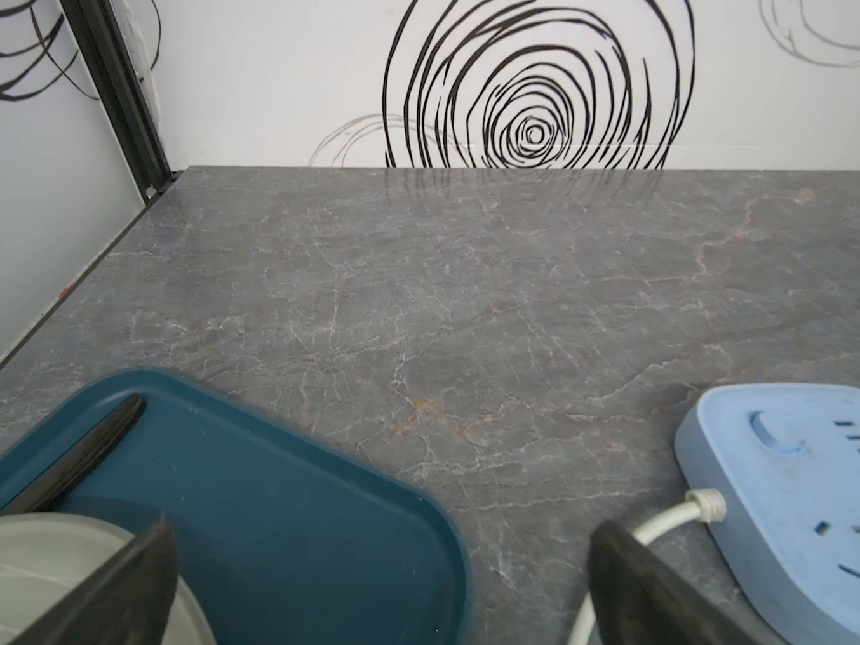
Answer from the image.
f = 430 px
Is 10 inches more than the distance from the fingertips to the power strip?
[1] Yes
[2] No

[1]

